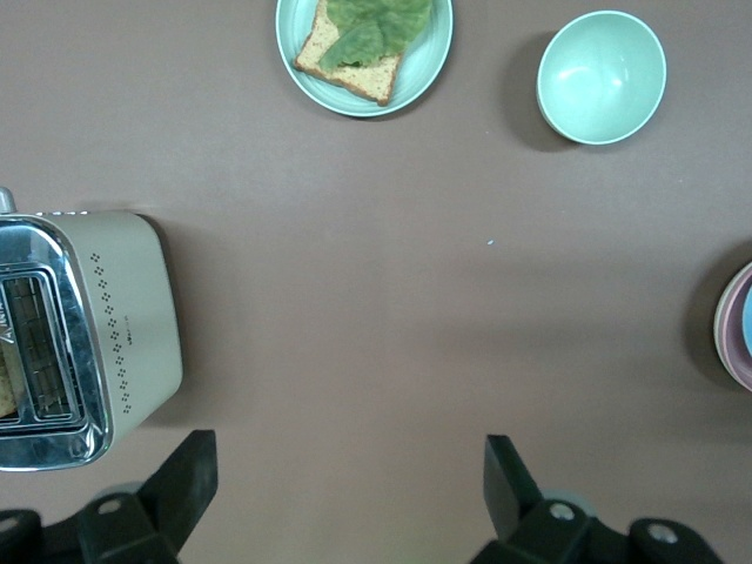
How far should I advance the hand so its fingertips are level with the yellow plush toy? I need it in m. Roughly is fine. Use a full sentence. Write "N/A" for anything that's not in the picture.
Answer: N/A
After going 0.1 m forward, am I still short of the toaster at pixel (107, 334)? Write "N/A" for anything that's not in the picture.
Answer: yes
